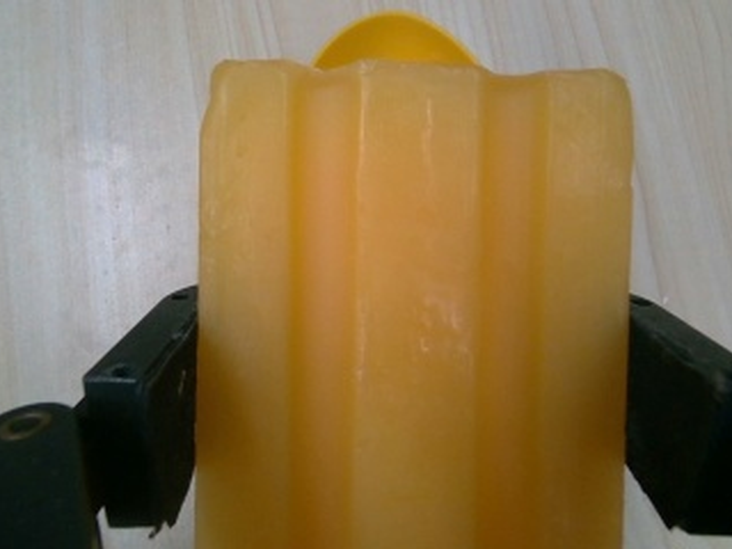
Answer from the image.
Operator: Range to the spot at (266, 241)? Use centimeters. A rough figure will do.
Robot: 8 centimeters
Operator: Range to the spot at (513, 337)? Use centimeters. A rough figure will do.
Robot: 8 centimeters
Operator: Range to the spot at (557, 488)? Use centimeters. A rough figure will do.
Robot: 8 centimeters
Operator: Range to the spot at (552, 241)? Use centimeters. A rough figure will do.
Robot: 7 centimeters
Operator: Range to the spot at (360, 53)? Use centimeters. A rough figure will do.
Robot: 16 centimeters
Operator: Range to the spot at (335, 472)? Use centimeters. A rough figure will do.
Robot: 7 centimeters
